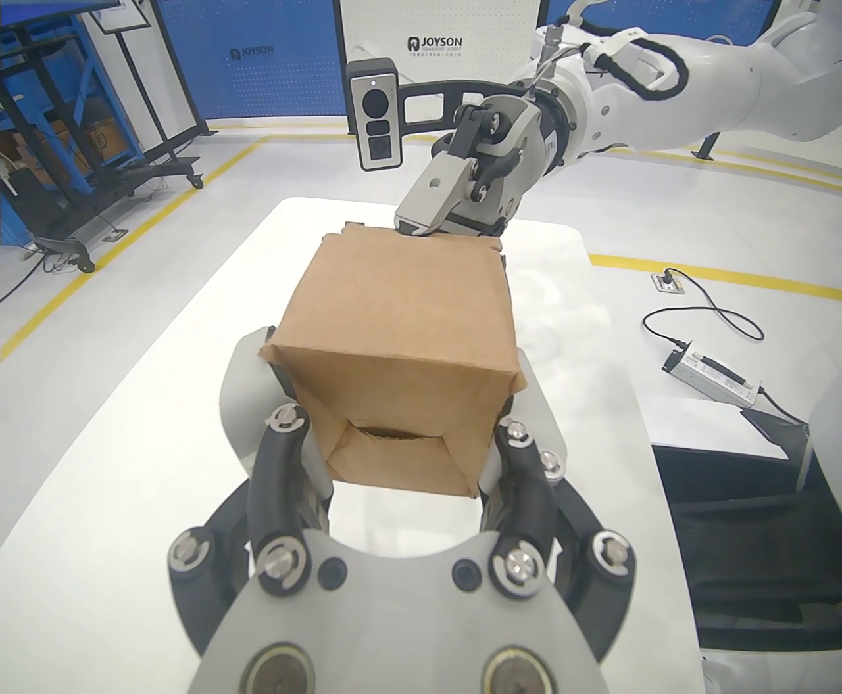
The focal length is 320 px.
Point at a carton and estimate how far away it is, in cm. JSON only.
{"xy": [401, 317], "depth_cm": 10.6}
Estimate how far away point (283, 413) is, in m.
0.091
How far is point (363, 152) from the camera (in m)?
0.234
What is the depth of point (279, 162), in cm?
239.3
